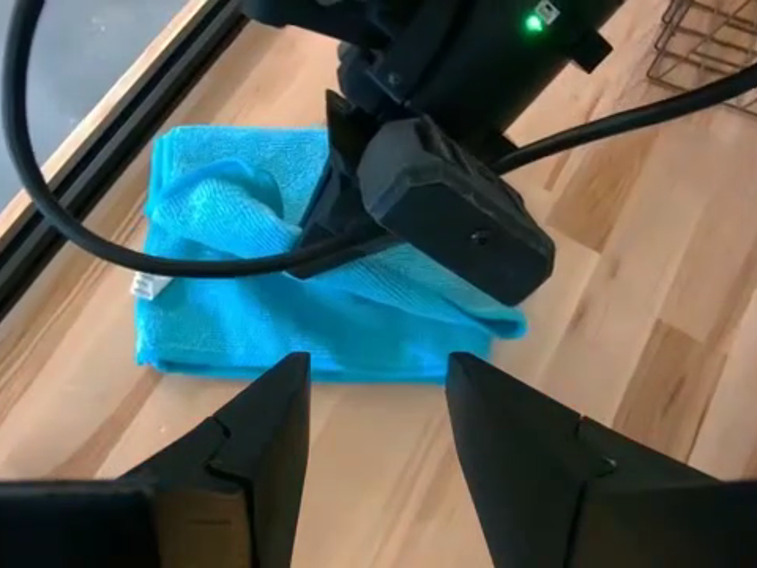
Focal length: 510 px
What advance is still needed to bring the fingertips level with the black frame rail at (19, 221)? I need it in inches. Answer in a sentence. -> The approach-axis offset between the TCP and the black frame rail at (19, 221) is 6.6 inches.
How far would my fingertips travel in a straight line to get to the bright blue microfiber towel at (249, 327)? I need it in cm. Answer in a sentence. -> Right now, the bright blue microfiber towel at (249, 327) is 16.5 centimetres from the gripper tips.
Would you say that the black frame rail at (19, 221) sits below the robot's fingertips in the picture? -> No.
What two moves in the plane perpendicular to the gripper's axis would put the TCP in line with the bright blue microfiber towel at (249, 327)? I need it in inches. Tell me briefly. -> Go 2.2 inches left and 2.1 inches down.
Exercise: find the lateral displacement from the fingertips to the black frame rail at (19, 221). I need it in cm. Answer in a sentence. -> The left/right displacement of the black frame rail at (19, 221) relative to the tool tip is 18.1 centimetres left.
